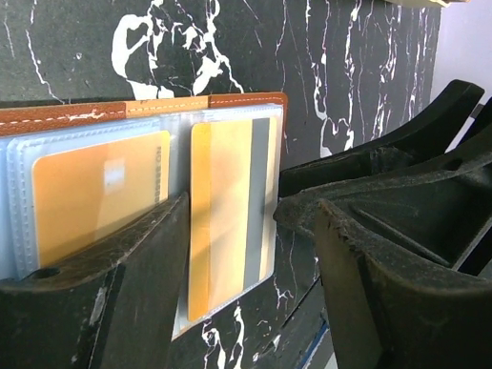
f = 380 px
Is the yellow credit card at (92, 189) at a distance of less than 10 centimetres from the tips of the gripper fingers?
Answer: yes
